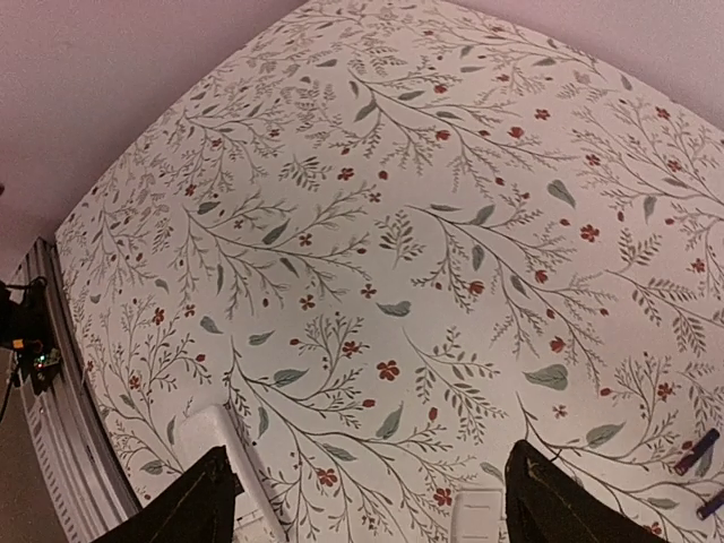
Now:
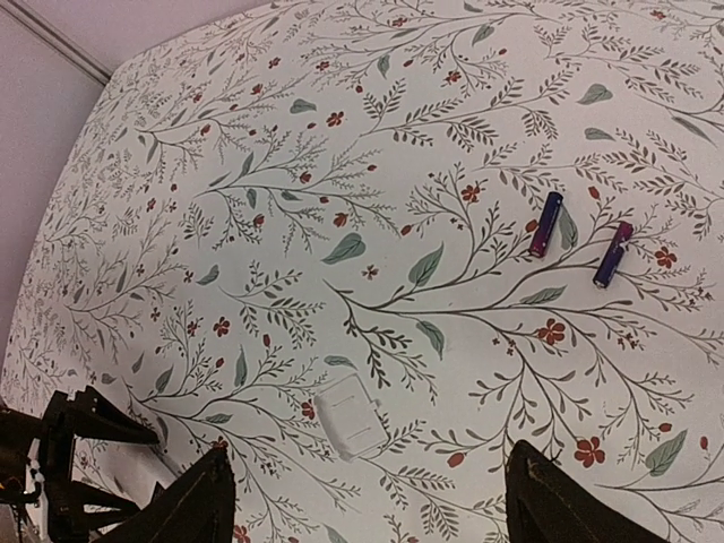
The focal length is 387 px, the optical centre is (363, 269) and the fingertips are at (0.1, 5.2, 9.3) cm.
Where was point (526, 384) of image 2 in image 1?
out of view
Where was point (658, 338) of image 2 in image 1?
out of view
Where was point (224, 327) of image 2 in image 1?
[391, 372]
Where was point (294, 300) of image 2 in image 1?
[480, 394]
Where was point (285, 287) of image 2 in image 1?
[476, 376]
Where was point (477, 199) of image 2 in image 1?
[666, 400]
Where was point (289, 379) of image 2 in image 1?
[437, 461]
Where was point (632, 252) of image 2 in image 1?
out of view
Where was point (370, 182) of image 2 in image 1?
[597, 326]
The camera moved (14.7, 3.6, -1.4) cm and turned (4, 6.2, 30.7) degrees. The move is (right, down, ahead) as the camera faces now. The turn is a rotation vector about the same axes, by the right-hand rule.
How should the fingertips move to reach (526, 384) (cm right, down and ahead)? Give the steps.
In image 1: out of view, so can't triangulate
Depth ≈ 20.4 cm
Right of the camera ≈ 9.4 cm
Down from the camera ≈ 6.7 cm
Offset = (right, down, depth) − fingertips = (9.4, 6.7, 20.4) − (0.1, 5.2, 9.3) = (9.3, 1.5, 11.1) cm
Is that point where the fingertips would close? no
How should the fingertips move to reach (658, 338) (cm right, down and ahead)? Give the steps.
In image 1: out of view, so can't triangulate
Depth ≈ 17.9 cm
Right of the camera ≈ 17.4 cm
Down from the camera ≈ 4.1 cm
Offset = (right, down, depth) − fingertips = (17.4, 4.1, 17.9) − (0.1, 5.2, 9.3) = (17.3, -1.1, 8.6) cm
Is that point where the fingertips would close? no
